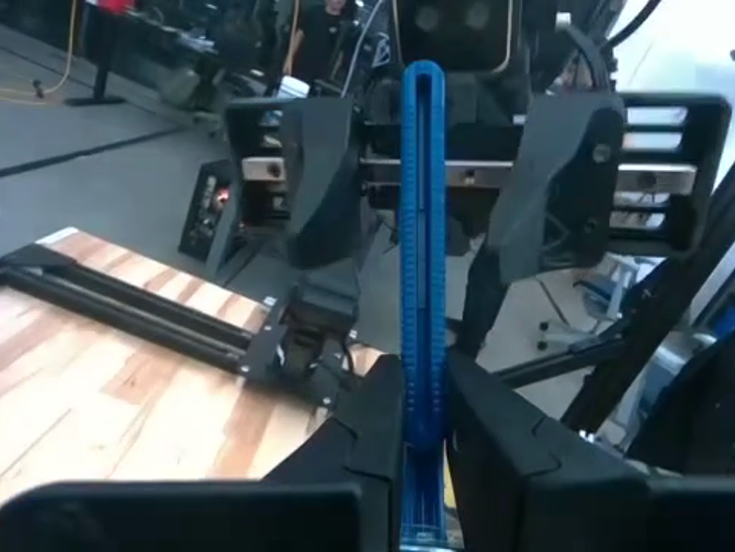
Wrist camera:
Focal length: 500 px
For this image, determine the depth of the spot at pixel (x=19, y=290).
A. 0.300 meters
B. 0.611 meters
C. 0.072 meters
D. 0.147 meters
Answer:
B
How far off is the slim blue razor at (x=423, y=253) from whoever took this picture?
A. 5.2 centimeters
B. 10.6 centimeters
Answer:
B
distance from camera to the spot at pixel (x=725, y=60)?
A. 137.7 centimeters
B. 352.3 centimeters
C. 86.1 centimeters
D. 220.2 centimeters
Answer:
B
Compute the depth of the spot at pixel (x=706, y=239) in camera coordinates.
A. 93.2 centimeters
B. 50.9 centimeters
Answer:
B
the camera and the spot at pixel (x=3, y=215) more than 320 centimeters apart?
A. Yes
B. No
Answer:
B
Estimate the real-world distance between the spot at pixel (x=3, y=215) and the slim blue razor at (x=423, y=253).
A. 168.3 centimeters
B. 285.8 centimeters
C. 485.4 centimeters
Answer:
B
